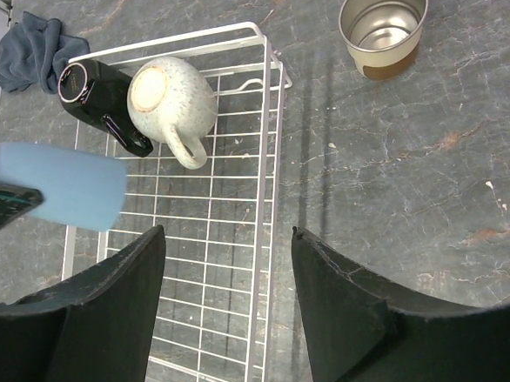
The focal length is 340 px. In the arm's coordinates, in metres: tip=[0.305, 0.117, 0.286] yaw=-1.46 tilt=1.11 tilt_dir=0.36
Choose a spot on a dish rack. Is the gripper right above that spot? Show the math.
Dish rack: pixel (215, 211)
Spot straight below the gripper: (335, 249)
Offset right in the image ≈ -0.156 m
Offset up in the image ≈ 0.055 m
Image right, in the arm's axes = (cos(yaw), sin(yaw)) = (cos(-1.46), sin(-1.46)) = (0.111, -0.994)
Image up, in the arm's axes = (-sin(yaw), cos(yaw)) = (0.994, 0.111)
Move = offset right × image right + offset up × image up = -0.156 × (0.111, -0.994) + 0.055 × (0.994, 0.111) = (0.037, 0.161) m
Target = tip + move = (0.305, 0.117) + (0.037, 0.161) = (0.342, 0.278) m
Length of the move = √(0.037² + 0.161²) = 0.165 m
Lined up (within 0.02 m)? 0.165 ≥ 0.02, so no
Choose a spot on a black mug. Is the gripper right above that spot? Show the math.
Black mug: pixel (93, 89)
Spot straight below the gripper: (335, 249)
Offset right in the image ≈ -0.225 m
Offset up in the image ≈ 0.177 m
Image right, in the arm's axes = (cos(yaw), sin(yaw)) = (cos(-1.46), sin(-1.46)) = (0.111, -0.994)
Image up, in the arm's axes = (-sin(yaw), cos(yaw)) = (0.994, 0.111)
Move = offset right × image right + offset up × image up = -0.225 × (0.111, -0.994) + 0.177 × (0.994, 0.111) = (0.151, 0.243) m
Target = tip + move = (0.305, 0.117) + (0.151, 0.243) = (0.456, 0.360) m
Length of the move = √(0.151² + 0.243²) = 0.286 m
Lined up (within 0.02 m)? 0.286 ≥ 0.02, so no
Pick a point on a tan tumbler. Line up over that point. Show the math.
Tan tumbler: pixel (381, 20)
Spot straight below the gripper: (335, 249)
Offset right in the image ≈ 0.070 m
Offset up in the image ≈ 0.248 m
Image right, in the arm's axes = (cos(yaw), sin(yaw)) = (cos(-1.46), sin(-1.46)) = (0.111, -0.994)
Image up, in the arm's axes = (-sin(yaw), cos(yaw)) = (0.994, 0.111)
Move = offset right × image right + offset up × image up = 0.070 × (0.111, -0.994) + 0.248 × (0.994, 0.111) = (0.254, -0.042) m
Target = tip + move = (0.305, 0.117) + (0.254, -0.042) = (0.559, 0.075) m
Length of the move = √(0.254² + (-0.042)²) = 0.257 m
Lined up already (within 0.02 m)? 0.257 ≥ 0.02, so no
